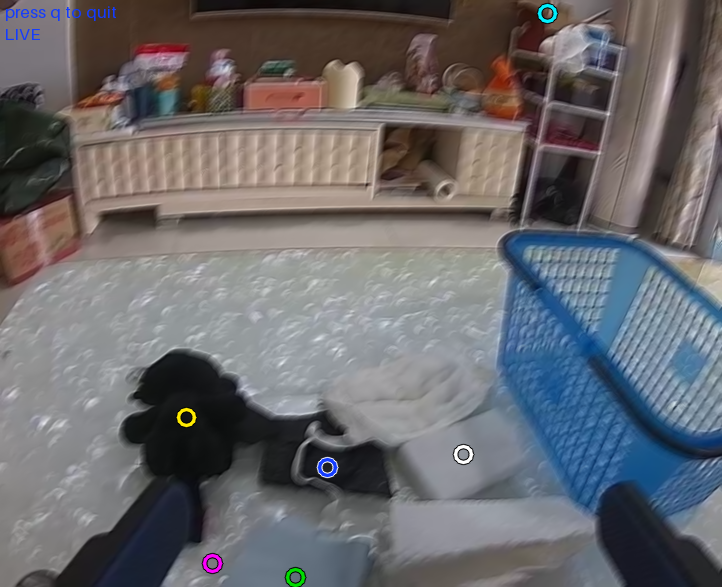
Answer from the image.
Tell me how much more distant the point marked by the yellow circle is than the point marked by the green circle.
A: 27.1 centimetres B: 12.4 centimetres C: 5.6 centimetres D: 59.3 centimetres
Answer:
C: 5.6 centimetres
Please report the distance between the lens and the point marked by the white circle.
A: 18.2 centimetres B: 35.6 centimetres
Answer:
B: 35.6 centimetres
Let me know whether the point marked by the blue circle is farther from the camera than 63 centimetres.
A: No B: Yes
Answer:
A: No
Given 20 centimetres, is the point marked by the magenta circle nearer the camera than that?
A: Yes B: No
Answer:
B: No
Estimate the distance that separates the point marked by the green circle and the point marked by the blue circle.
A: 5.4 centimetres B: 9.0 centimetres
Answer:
B: 9.0 centimetres
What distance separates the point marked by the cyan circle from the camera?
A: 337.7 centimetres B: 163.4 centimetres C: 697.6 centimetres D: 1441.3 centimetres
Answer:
B: 163.4 centimetres
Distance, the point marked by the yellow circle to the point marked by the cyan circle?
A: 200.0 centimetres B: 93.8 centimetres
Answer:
A: 200.0 centimetres
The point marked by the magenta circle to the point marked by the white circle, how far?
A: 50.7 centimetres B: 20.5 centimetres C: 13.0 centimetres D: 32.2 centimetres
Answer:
B: 20.5 centimetres
